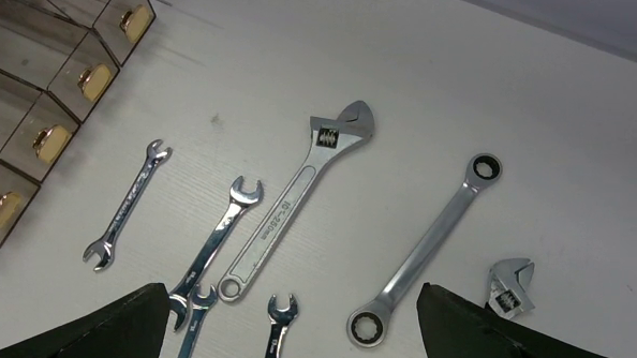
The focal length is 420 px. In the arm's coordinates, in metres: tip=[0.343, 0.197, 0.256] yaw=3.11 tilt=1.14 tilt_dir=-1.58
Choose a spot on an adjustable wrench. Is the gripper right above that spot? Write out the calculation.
Adjustable wrench: pixel (294, 198)
Where the gripper would land: (305, 332)
Gap right in the picture ≈ -0.009 m
Gap up in the picture ≈ 0.129 m
Picture right, in the arm's axes = (cos(yaw), sin(yaw)) = (cos(3.11), sin(3.11)) = (-1.000, 0.032)
Picture up, in the arm's axes = (-sin(yaw), cos(yaw)) = (-0.032, -1.000)
Move = gap right × picture right + gap up × picture up = -0.009 × (-1.000, 0.032) + 0.129 × (-0.032, -1.000) = (0.005, -0.129) m
New position = tip + move = (0.343, 0.197) + (0.005, -0.129) = (0.348, 0.068) m
Distance to move = √(0.005² + (-0.129)²) = 0.129 m
Lined up (within 0.02 m)? 0.129 ≥ 0.02, so no
